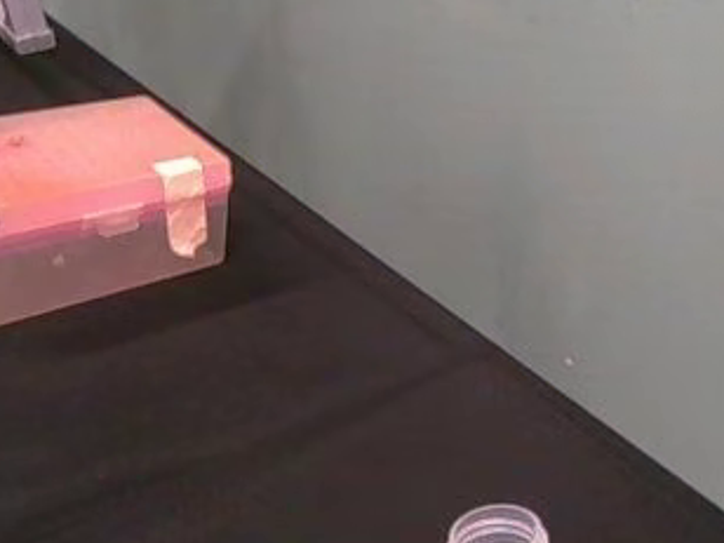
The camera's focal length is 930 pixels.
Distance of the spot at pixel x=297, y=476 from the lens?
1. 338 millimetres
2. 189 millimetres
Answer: 1
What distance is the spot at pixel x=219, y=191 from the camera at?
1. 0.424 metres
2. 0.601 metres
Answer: 1
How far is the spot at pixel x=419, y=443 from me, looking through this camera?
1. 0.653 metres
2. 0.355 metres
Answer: 2
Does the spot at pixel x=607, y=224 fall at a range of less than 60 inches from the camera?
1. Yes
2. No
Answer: 1
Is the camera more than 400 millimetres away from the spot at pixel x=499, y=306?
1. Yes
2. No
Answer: 1
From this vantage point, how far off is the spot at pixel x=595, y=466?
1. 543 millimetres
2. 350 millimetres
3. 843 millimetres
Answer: 2
